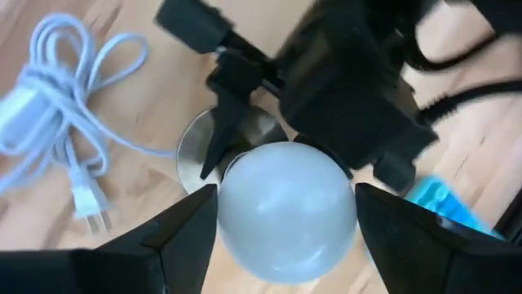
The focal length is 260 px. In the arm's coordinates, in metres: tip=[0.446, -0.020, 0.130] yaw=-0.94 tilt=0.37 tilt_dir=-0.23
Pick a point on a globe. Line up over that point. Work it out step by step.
Globe: at (285, 207)
Spot straight below the gripper: (288, 193)
Offset right in the image ≈ -0.007 m
Offset up in the image ≈ 0.000 m
Image right, in the arm's axes = (cos(yaw), sin(yaw)) = (cos(-0.94), sin(-0.94)) = (0.590, -0.808)
Image up, in the arm's axes = (-sin(yaw), cos(yaw)) = (0.808, 0.590)
Move = offset right · image right + offset up · image up = -0.007 · (0.590, -0.808) + 0.000 · (0.808, 0.590) = (-0.004, 0.006) m
Target = tip + move = (0.446, -0.020) + (-0.004, 0.006) = (0.442, -0.014) m
Length of the move = √((-0.004)² + 0.006²) = 0.007 m
Lined up before the move (within 0.02 m)? 0.007 < 0.02, so yes
